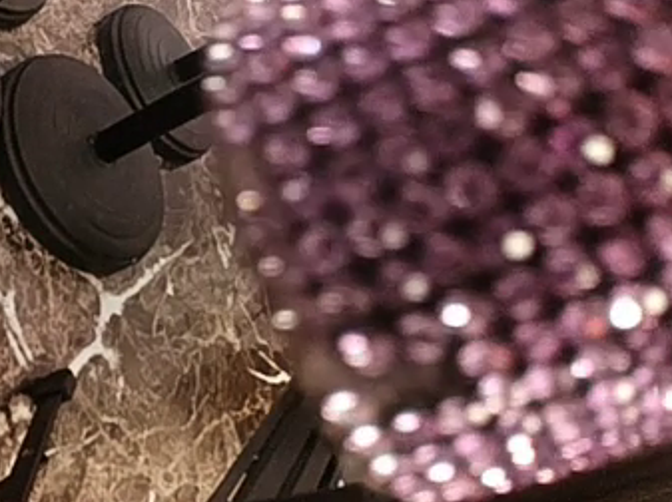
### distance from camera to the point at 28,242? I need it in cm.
27.3

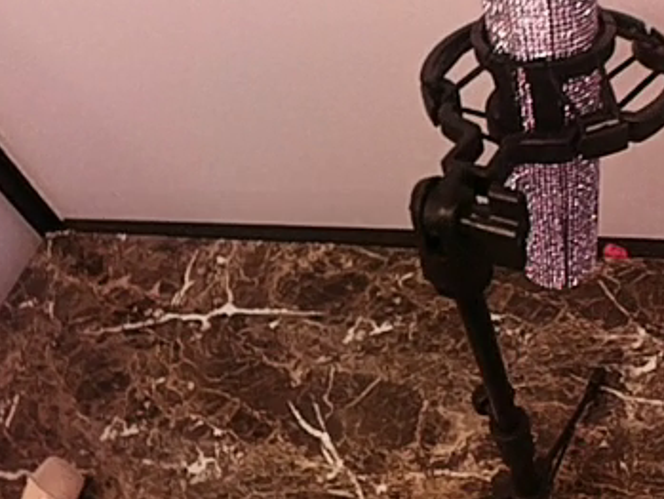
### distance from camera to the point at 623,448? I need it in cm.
40.5

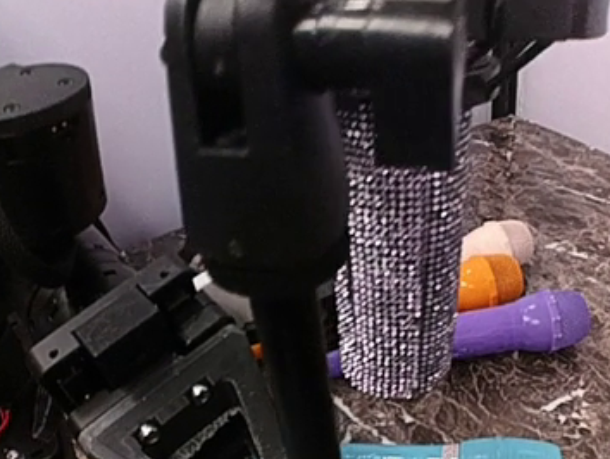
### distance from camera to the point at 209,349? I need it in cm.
18.9

